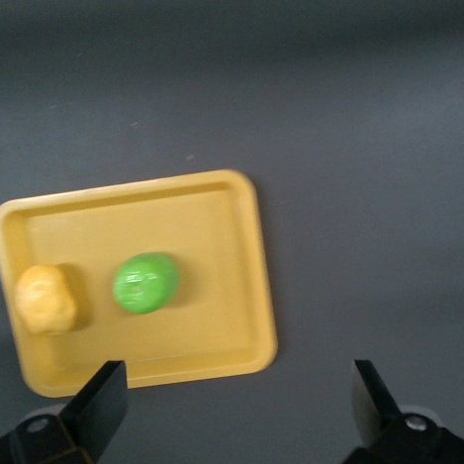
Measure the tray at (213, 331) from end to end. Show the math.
Physical size ≈ 32.3 cm
Edge pixels: (7, 303), (265, 267)
Apparent size = √((265 - 7)² + (303 - 267)²) = 260 px
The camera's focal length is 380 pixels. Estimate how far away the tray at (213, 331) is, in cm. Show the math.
Distance from the camera = focal length · physical size / apparent size = 380 · 32.3 / 260 = 47.2 cm
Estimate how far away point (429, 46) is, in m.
0.472
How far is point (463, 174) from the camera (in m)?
0.493
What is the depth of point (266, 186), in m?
0.491
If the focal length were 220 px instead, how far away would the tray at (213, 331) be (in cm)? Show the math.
Distance from the camera = focal length · physical size / apparent size = 220 · 32.3 / 260 = 27.3 cm
